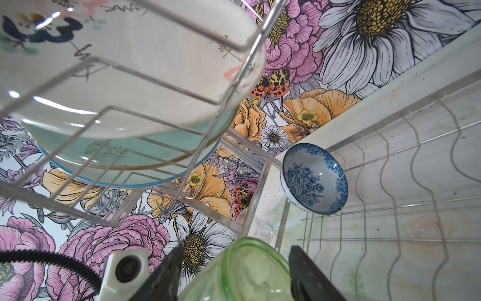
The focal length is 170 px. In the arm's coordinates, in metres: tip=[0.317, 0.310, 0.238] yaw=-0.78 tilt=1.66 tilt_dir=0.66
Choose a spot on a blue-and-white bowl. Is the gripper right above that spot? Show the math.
Blue-and-white bowl: pixel (312, 179)
Where the gripper would land: below the picture
Error right in the picture ≈ 0.036 m
Error up in the picture ≈ 0.223 m
Picture right, in the arm's axes = (cos(yaw), sin(yaw)) = (cos(-0.78), sin(-0.78)) = (0.711, -0.703)
Picture up, in the arm's axes = (-sin(yaw), cos(yaw)) = (0.703, 0.711)
Move = error right × picture right + error up × picture up = 0.036 × (0.711, -0.703) + 0.223 × (0.703, 0.711) = (0.182, 0.133) m
Target = tip + move = (0.317, 0.310) + (0.182, 0.133) = (0.499, 0.443) m
Distance to move = √(0.182² + 0.133²) = 0.225 m
Lined up (within 0.02 m)? 0.225 ≥ 0.02, so no
